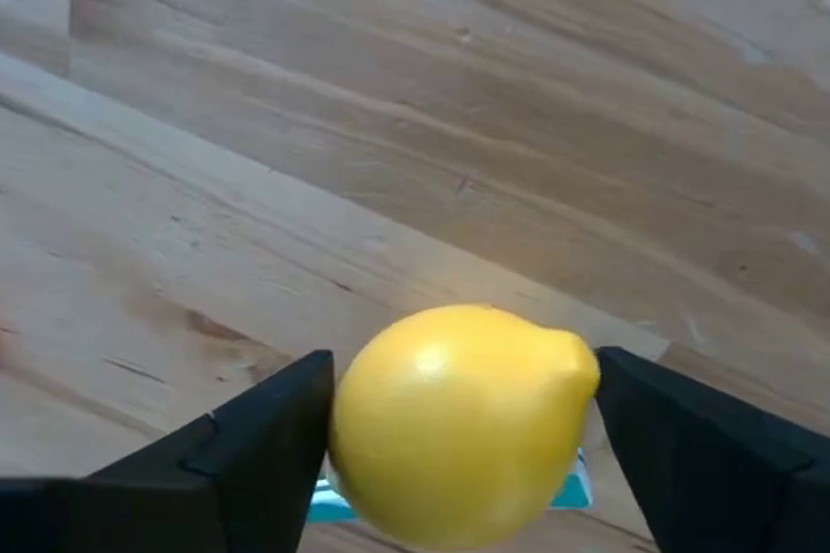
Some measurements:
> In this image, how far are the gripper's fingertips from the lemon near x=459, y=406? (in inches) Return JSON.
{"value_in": 1.2}
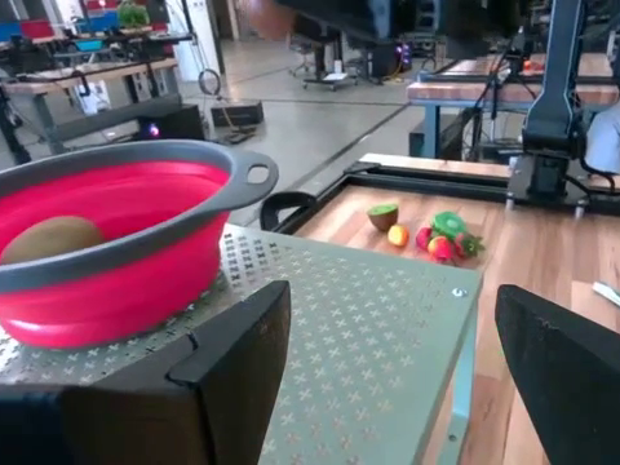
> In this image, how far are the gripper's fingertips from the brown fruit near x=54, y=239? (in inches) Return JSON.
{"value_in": 10.5}
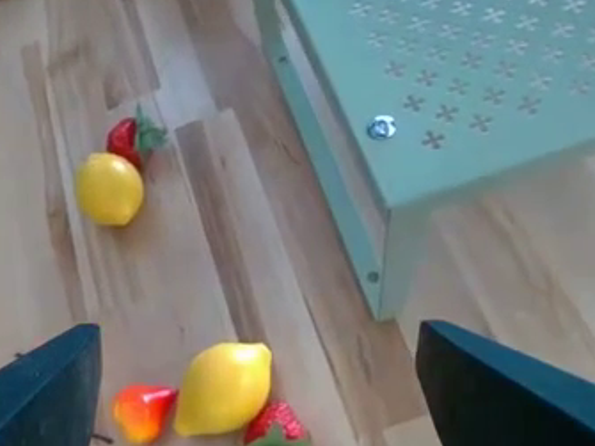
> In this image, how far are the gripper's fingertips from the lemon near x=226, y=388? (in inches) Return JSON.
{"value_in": 7.4}
